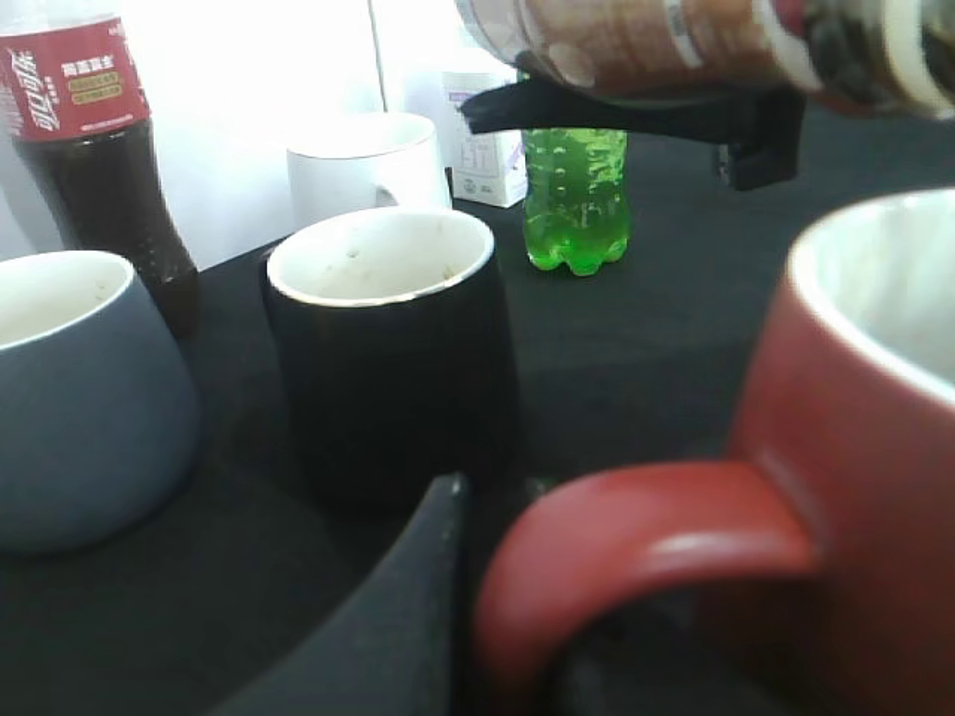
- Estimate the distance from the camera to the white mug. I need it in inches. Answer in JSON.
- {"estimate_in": 14.1}
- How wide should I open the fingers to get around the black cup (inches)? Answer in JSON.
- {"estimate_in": 3.1}
